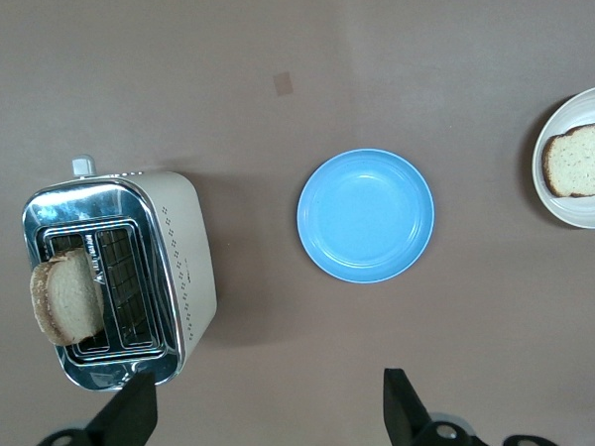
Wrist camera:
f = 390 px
The surface at column 240, row 269 and the surface at column 260, row 189 are 12.9 centimetres apart.
The surface at column 240, row 269 lies at roughly 60.5 centimetres from the camera.
From the surface at column 149, row 392 to the surface at column 253, row 314 it is 48.2 centimetres.
Relative to the camera, the surface at column 566, row 283 sits at a depth of 59.3 centimetres.
Given the surface at column 149, row 392 and the surface at column 270, row 191, the farther one from the lens is the surface at column 270, row 191.
